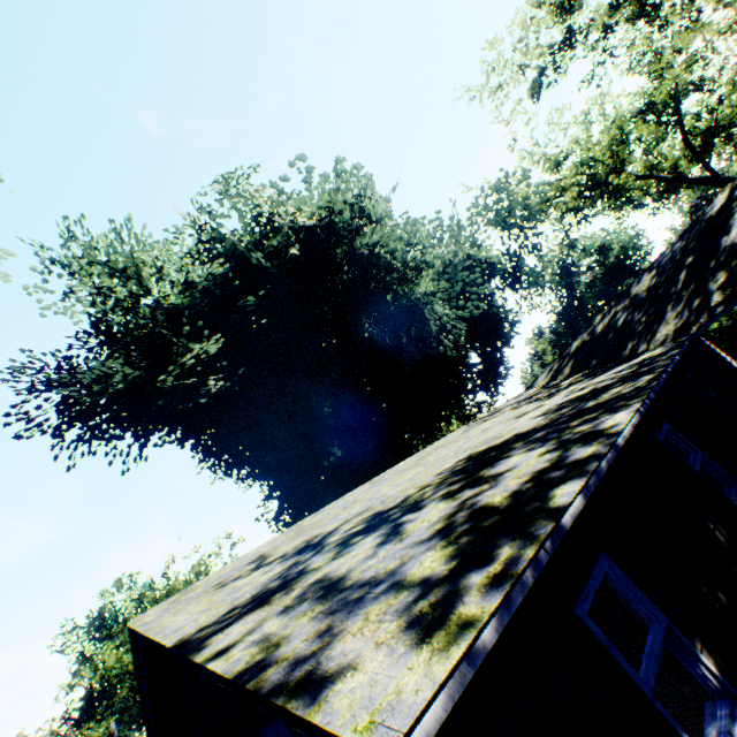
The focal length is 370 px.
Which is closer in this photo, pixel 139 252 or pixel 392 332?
pixel 139 252

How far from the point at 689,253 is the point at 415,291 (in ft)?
32.4

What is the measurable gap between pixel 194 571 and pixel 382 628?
41.5 metres

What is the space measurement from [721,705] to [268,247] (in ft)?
66.6

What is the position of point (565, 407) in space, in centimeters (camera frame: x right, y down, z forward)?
(347, 68, 647)

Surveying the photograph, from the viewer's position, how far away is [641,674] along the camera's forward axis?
20.8 feet

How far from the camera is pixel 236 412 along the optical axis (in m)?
16.1

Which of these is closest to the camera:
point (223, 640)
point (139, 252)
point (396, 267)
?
point (223, 640)

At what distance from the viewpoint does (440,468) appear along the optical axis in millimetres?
6438

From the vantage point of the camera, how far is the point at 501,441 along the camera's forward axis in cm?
612

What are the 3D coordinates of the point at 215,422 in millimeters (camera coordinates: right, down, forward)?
(-7997, 2806, 19312)

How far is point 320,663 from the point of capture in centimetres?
193

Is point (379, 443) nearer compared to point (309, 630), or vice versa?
point (309, 630)

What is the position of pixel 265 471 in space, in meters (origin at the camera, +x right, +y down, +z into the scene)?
(-6.47, 6.47, 23.14)

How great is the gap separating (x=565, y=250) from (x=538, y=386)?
7762 centimetres

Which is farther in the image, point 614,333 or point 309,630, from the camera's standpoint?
point 614,333

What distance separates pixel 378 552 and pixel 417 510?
0.96 m

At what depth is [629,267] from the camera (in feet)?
257

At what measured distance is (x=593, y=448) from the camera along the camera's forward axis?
3.34 m

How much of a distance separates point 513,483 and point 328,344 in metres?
12.9

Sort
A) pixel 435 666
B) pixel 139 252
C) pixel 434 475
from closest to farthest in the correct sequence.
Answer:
pixel 435 666, pixel 434 475, pixel 139 252

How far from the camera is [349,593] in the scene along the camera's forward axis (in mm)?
2699

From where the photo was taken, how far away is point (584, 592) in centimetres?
366
